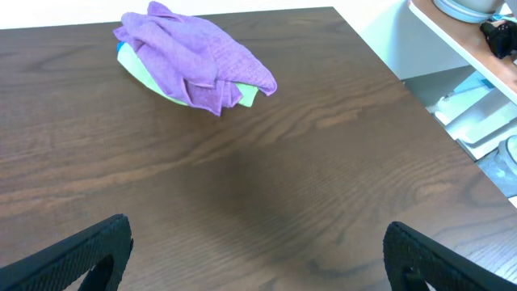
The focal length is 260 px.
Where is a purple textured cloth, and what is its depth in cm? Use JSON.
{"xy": [192, 56], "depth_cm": 36.9}
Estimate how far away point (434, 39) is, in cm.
111.6
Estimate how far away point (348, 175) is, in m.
0.425
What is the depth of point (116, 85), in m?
0.428
